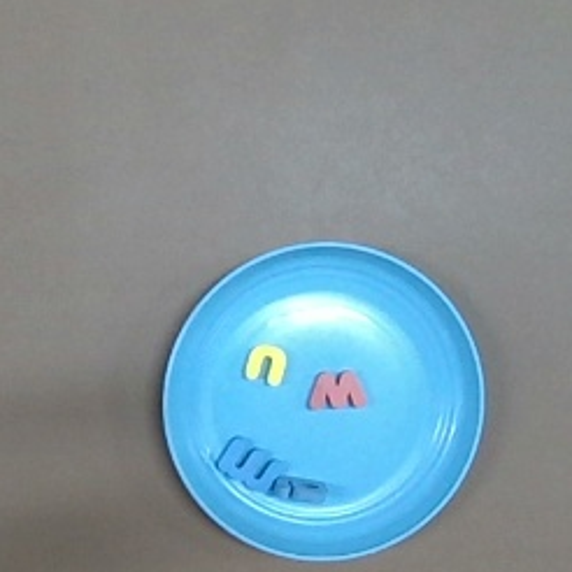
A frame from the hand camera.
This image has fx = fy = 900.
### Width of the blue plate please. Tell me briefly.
Roughly 19.6 cm.

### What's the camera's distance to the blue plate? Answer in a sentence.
It's 56.9 cm away.

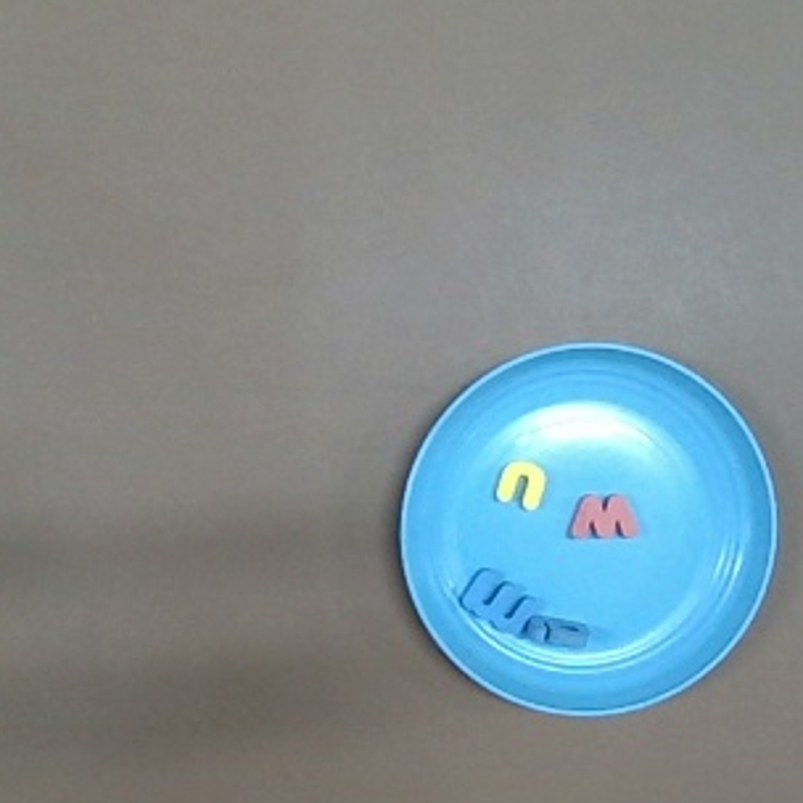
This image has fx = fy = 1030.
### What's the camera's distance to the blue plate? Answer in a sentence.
It's 55.4 cm away.

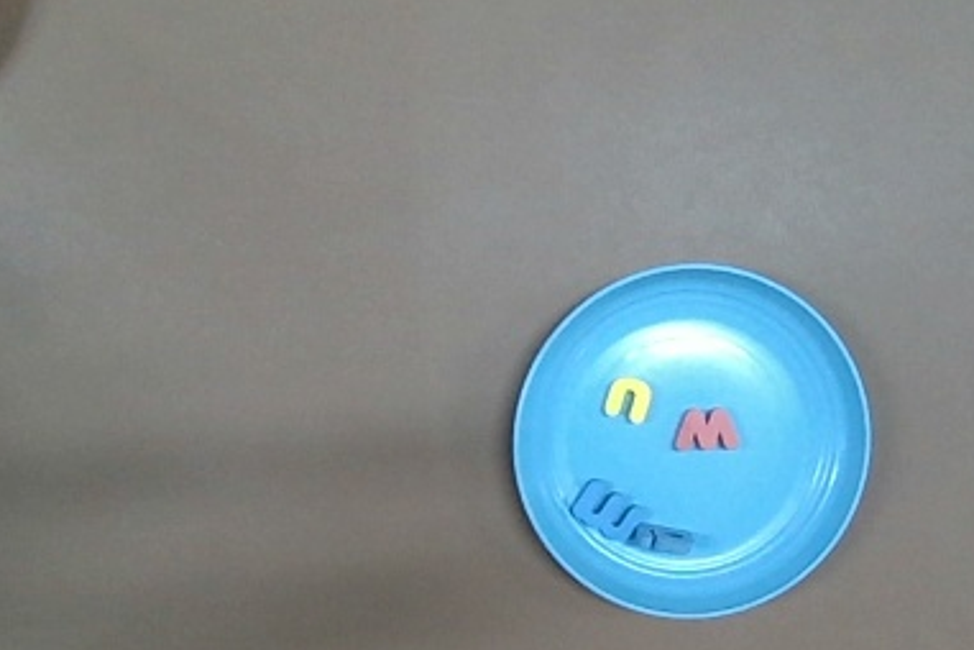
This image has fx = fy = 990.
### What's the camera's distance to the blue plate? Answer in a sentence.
It's 56.5 cm away.

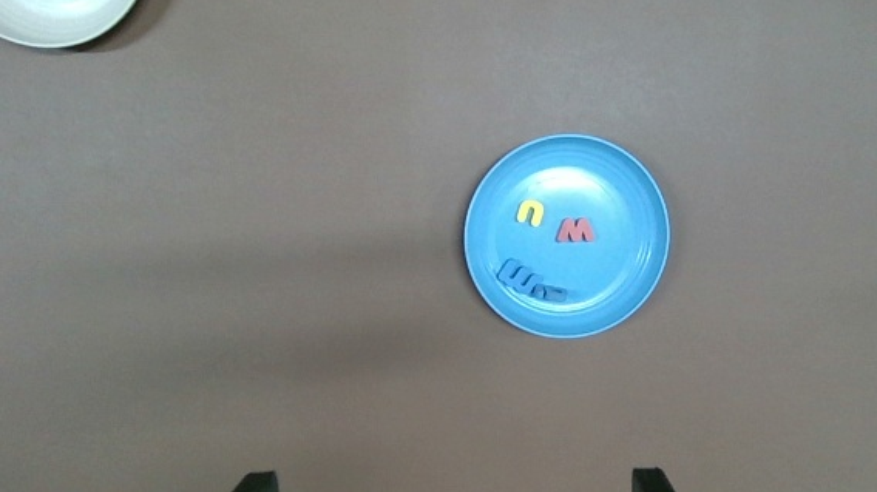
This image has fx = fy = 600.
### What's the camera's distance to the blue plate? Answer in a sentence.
It's 58.9 cm away.

